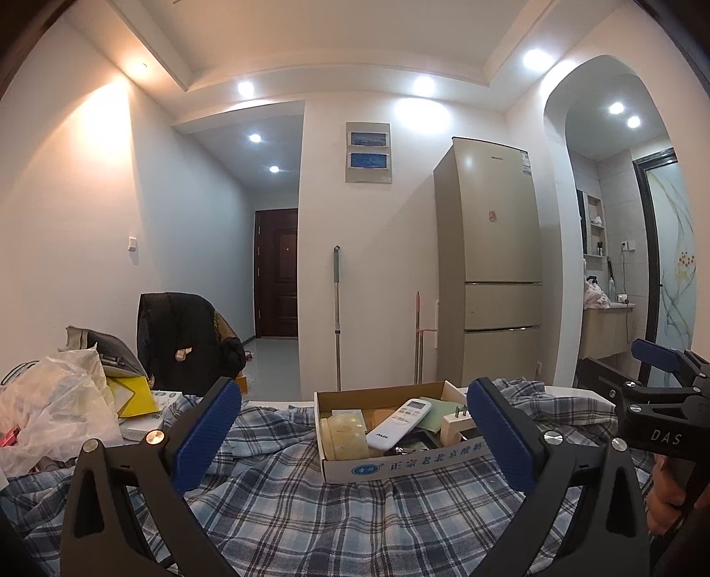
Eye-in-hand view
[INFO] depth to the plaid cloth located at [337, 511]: 8.4 in.
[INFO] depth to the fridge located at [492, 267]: 50.7 in.
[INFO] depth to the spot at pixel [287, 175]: 137.1 in.
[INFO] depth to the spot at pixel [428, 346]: 70.2 in.
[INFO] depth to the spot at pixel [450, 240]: 59.1 in.
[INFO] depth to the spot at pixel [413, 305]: 70.0 in.
